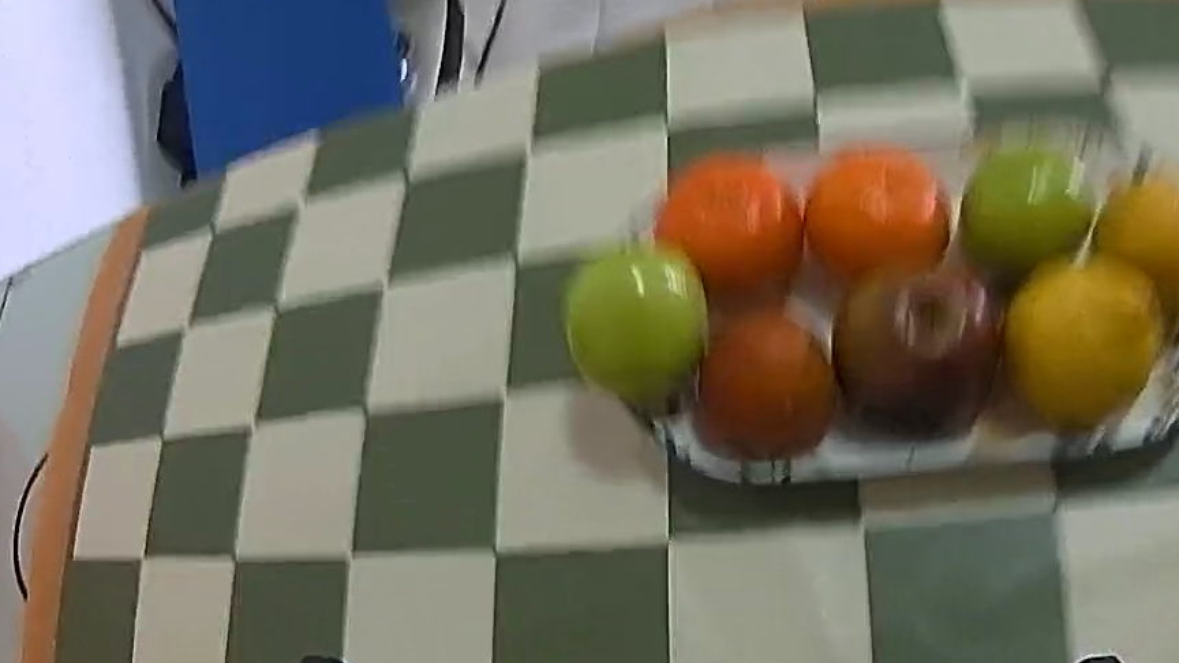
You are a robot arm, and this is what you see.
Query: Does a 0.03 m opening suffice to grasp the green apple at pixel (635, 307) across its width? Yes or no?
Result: No
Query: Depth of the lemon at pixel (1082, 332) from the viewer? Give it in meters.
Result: 0.277 m
